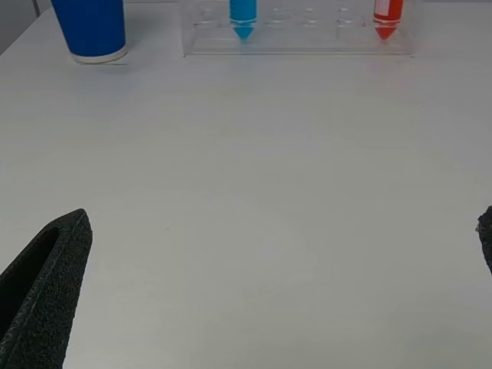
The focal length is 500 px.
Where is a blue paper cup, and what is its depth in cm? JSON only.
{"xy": [88, 10], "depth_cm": 47.4}
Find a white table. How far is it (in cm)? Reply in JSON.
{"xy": [257, 272], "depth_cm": 29.1}
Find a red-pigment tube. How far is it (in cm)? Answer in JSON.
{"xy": [389, 10], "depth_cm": 50.0}
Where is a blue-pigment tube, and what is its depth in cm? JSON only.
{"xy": [242, 10], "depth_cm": 51.0}
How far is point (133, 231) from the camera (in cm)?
31.9
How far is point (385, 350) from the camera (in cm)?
25.0
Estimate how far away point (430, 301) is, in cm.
27.3
